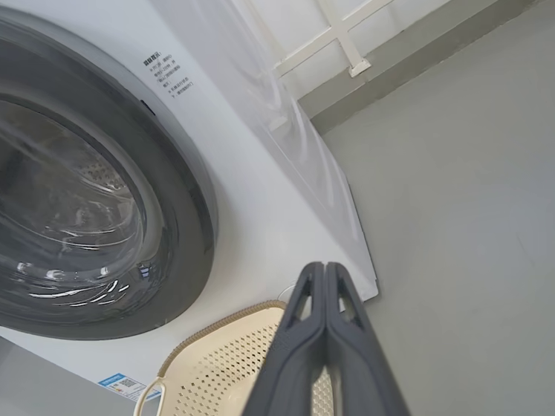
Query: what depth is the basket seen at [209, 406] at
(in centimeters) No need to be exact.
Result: 63 centimeters
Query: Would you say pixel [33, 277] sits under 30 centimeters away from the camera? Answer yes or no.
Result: no
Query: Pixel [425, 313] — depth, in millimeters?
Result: 522 millimeters
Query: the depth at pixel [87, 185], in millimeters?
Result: 489 millimeters
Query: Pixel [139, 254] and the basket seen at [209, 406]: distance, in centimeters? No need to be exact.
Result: 32 centimeters
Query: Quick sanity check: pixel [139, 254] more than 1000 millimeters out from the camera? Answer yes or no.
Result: no
